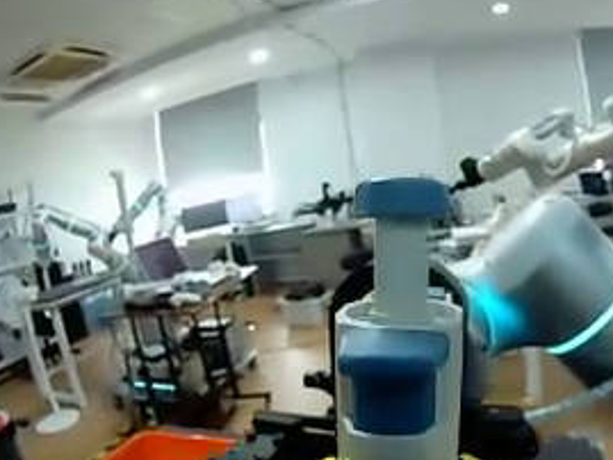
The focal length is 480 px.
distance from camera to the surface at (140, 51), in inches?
160.1 inches
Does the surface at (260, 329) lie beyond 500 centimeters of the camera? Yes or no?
No
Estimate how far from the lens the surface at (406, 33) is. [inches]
176.7 inches
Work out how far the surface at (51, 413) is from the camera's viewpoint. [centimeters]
278.2 centimeters
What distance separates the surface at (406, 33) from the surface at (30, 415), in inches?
182.4 inches
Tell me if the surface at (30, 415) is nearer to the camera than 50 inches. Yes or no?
No
